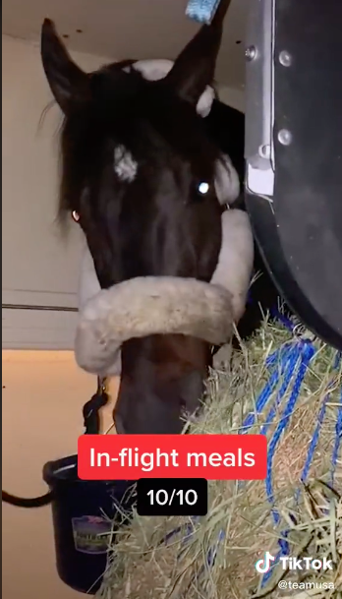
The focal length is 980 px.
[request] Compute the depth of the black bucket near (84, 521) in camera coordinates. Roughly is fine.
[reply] about 1.9 m
